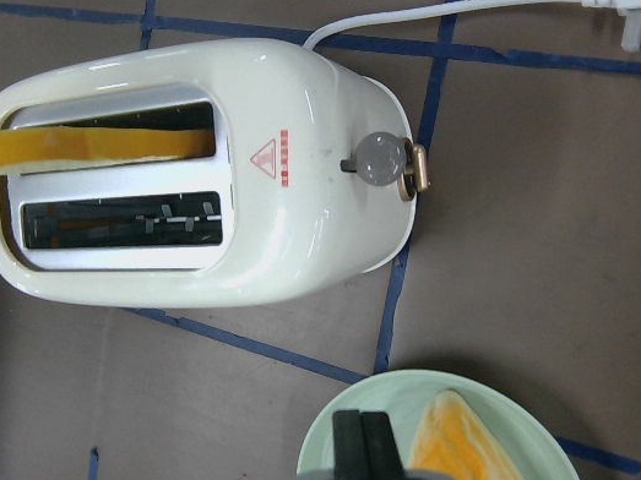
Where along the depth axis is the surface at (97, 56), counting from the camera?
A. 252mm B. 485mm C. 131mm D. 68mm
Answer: B.
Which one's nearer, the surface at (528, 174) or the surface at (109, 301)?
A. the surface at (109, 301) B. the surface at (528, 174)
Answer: A.
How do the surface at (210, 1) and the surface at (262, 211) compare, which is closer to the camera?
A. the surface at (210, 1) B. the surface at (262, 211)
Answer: B.
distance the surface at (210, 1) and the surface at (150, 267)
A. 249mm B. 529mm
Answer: A.
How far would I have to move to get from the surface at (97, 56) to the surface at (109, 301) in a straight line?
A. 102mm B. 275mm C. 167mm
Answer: B.
